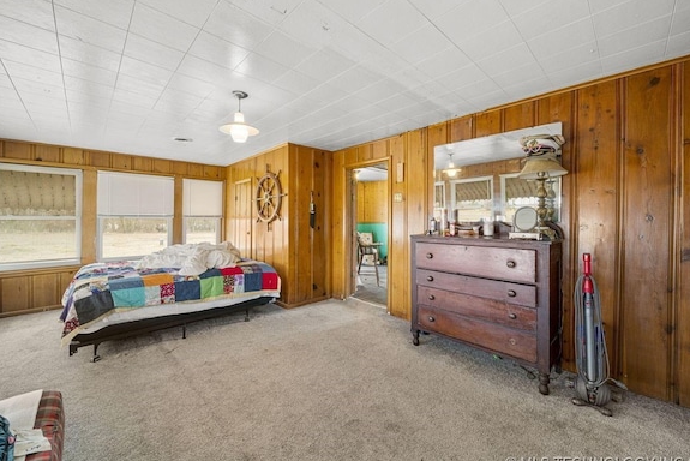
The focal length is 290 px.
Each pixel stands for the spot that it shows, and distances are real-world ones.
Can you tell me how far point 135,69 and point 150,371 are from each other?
2.53 m

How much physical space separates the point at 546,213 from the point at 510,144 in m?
0.78

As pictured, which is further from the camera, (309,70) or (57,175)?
(57,175)

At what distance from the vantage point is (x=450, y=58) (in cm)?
216

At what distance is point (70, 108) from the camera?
10.1ft

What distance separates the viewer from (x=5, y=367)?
8.57 ft

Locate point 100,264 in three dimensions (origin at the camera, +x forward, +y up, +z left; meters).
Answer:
(4.12, -0.48, 3.47)

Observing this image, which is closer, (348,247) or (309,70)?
(309,70)

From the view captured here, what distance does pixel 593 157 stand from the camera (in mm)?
2532

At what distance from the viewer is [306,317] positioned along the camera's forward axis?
405 centimetres

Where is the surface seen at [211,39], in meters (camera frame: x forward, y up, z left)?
(1.90, 1.27, 0.89)

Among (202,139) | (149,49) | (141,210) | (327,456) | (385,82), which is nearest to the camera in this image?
(327,456)

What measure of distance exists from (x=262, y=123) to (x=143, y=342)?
282 centimetres

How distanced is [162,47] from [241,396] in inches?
101

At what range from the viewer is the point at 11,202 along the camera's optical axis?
167 inches

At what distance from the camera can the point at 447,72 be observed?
2370 mm

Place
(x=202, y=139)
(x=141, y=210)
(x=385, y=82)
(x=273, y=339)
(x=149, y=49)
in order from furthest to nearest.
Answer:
(x=141, y=210), (x=202, y=139), (x=273, y=339), (x=385, y=82), (x=149, y=49)

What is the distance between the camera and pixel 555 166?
8.20 feet

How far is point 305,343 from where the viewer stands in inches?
125

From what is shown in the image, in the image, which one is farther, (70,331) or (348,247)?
(348,247)

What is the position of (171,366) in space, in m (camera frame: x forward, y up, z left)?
(2.67, -1.23, 1.58)

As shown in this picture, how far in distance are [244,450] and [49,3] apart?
273cm

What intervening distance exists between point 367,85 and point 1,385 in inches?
153
